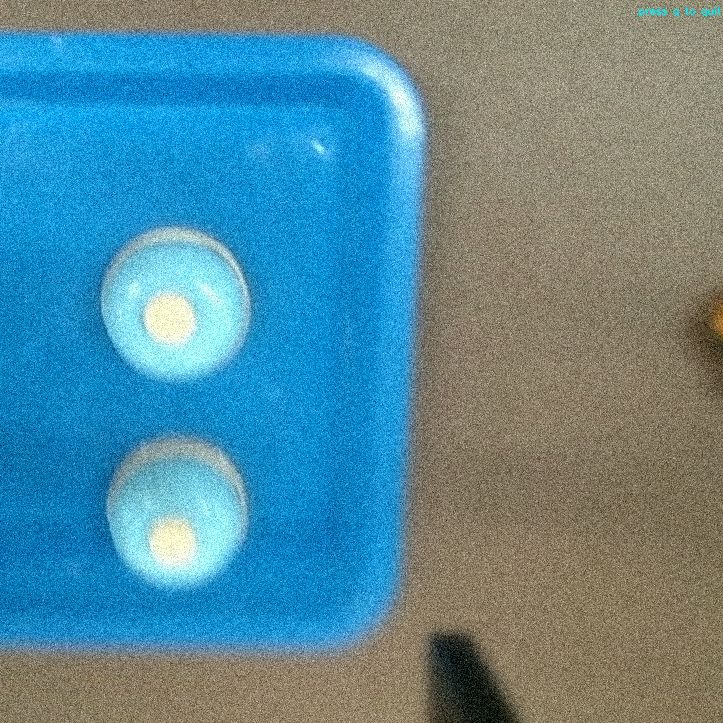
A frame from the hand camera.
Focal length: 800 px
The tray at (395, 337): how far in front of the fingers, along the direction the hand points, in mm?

180 millimeters

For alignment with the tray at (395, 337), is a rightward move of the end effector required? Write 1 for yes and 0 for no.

1

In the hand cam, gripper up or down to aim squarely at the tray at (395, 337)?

up

